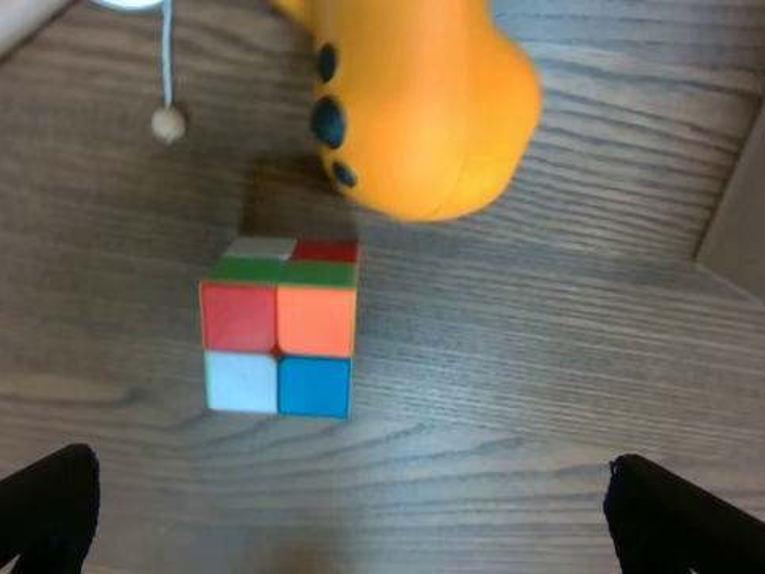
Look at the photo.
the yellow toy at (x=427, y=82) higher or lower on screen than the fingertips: Higher.
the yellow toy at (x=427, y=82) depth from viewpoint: 5.0 inches.
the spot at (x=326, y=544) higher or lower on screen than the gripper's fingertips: Lower.
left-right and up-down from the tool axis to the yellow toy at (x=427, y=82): Right by 0.7 inches, up by 2.4 inches.
